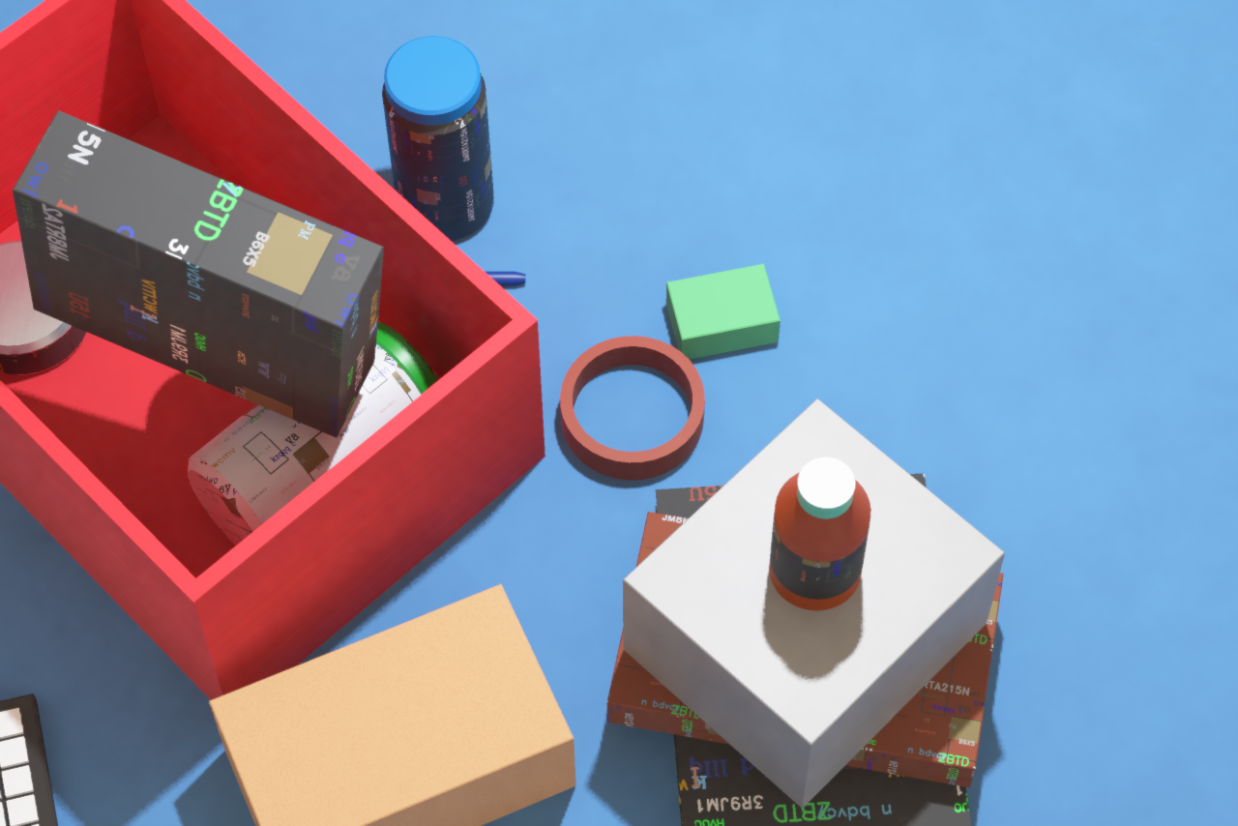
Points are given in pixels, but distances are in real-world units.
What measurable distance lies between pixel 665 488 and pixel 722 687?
0.20 metres

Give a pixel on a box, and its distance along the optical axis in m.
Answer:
(198,273), 1.576 m

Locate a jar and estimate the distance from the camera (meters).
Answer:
[439,133], 1.789 meters

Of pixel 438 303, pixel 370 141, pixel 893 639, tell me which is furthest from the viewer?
pixel 370 141

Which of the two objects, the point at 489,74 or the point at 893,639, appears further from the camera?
the point at 489,74

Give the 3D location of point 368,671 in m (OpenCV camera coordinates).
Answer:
(-0.146, 0.150, 1.674)

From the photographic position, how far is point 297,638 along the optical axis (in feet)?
5.68

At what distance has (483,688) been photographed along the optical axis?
1.67 metres

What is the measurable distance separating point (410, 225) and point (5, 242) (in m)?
0.34

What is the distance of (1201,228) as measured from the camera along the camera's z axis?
1907mm

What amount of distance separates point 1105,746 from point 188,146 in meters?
0.72

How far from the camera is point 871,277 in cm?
189.0

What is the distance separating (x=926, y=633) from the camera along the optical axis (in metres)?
1.61

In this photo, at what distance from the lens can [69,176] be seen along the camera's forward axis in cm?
158.3

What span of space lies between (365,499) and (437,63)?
0.969 ft

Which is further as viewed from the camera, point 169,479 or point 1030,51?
point 1030,51

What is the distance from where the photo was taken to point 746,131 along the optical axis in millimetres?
1945

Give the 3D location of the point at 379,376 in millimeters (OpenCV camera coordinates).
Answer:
(-146, -22, 1756)

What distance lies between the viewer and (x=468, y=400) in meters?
1.68
